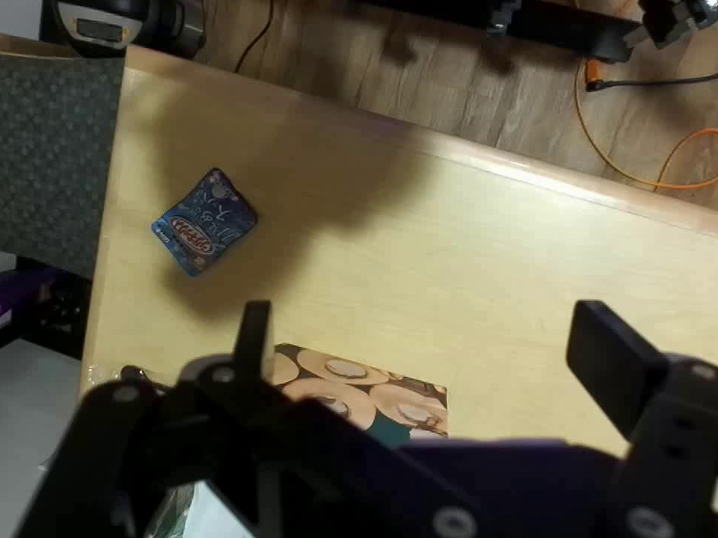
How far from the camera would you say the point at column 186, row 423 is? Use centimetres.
10.8cm

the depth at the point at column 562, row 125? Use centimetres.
130.1cm

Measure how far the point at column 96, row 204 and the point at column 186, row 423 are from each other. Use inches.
40.9in

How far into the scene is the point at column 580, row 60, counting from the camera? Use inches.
49.7in

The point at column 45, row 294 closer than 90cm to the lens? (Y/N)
N

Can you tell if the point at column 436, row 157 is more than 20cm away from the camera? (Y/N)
Y

